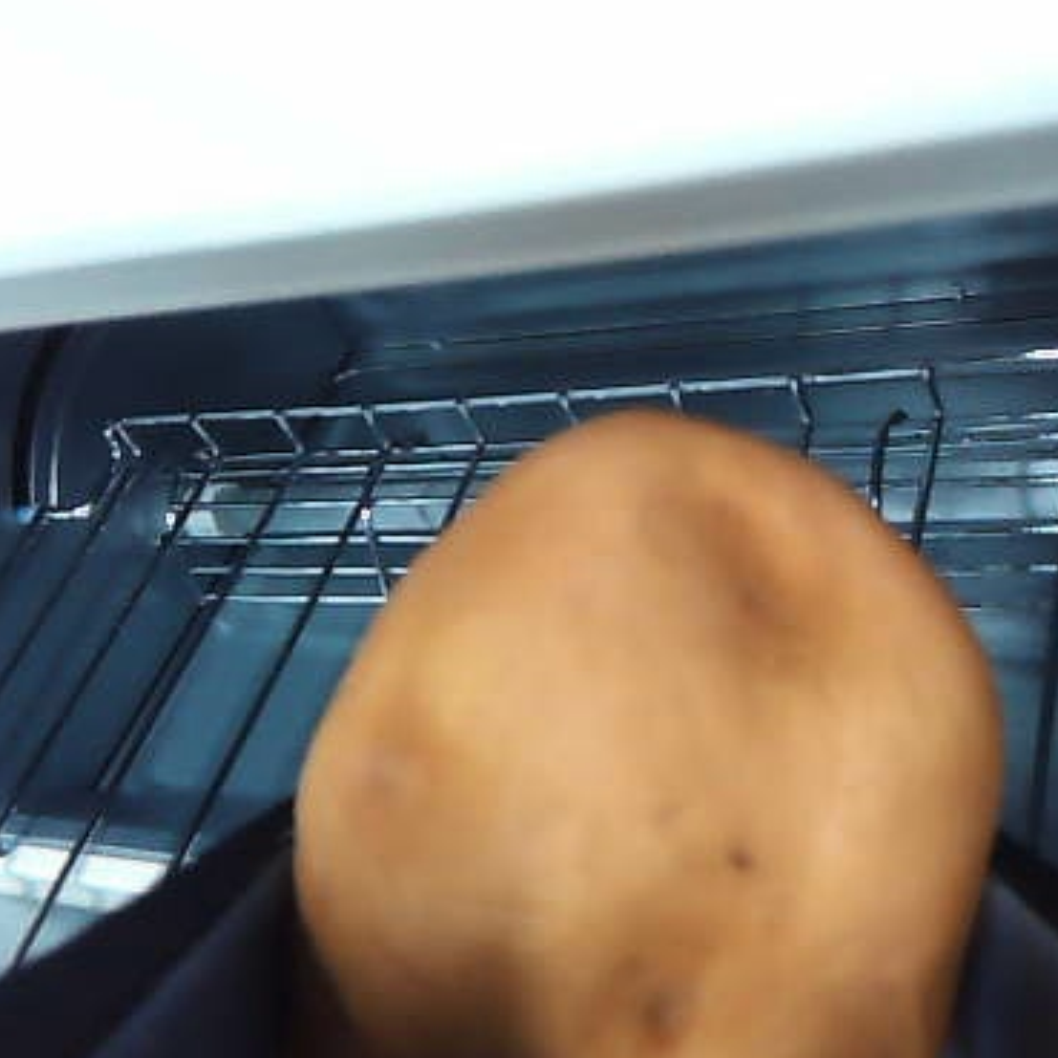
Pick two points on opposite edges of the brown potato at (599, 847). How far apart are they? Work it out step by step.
True size ≈ 5.4 cm
Edges: (298, 821), (978, 880)
Size in pixels = √((978 - 298)² + (880 - 821)²) = 683 px
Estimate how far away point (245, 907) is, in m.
0.104
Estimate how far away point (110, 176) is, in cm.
9.6
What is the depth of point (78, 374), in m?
0.303
